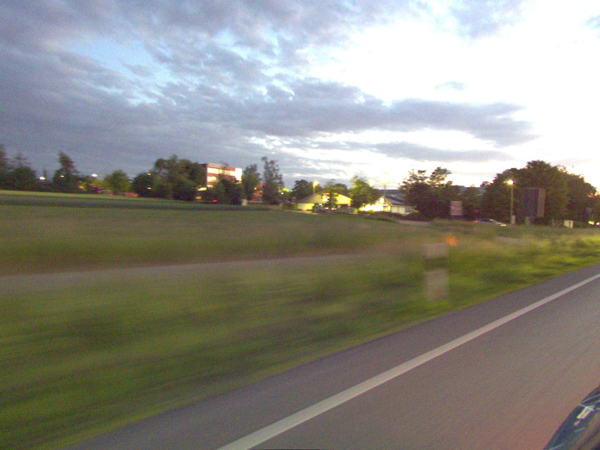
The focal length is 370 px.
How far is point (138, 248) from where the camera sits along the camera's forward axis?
10620 mm

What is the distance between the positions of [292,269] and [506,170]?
80.6 m

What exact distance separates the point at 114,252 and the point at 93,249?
22.5 inches

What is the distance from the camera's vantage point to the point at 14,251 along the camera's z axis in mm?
8735

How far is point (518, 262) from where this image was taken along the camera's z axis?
45.8ft

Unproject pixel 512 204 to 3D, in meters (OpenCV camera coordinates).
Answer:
(39.83, -3.72, 70.95)

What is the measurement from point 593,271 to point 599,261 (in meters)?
3.89

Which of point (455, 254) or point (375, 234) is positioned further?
point (375, 234)

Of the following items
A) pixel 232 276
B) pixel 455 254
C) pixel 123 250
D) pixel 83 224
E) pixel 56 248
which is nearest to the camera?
pixel 232 276

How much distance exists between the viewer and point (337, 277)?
7901mm

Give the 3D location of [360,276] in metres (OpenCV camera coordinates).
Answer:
(1.35, 1.12, 8.46)

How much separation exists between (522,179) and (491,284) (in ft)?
244

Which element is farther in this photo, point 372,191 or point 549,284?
point 372,191

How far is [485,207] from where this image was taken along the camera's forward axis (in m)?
76.0

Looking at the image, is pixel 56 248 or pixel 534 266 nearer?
pixel 56 248

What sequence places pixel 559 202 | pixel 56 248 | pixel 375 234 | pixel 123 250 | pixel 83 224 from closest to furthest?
1. pixel 56 248
2. pixel 123 250
3. pixel 375 234
4. pixel 83 224
5. pixel 559 202

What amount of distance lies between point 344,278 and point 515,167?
3139 inches

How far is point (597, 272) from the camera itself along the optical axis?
11.2m

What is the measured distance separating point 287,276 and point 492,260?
30.5 feet

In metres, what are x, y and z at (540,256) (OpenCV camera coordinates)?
(9.23, 1.18, 14.53)

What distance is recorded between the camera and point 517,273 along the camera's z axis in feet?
34.0

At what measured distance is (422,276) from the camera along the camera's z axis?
9.94 meters

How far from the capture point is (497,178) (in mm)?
77014
